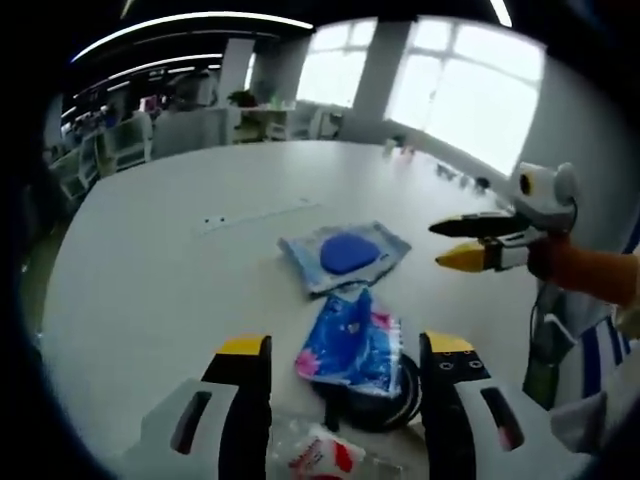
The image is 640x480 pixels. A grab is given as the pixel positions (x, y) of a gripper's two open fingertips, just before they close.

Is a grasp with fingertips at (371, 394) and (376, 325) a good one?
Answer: No

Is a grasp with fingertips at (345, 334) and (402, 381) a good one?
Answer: Yes

